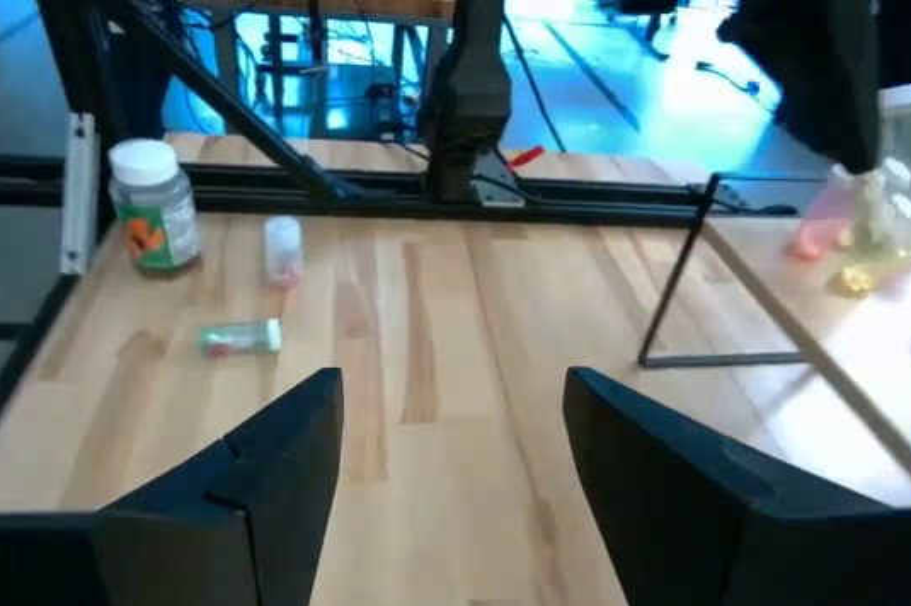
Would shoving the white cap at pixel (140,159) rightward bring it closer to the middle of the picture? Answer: yes
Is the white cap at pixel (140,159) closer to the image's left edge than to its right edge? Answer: yes
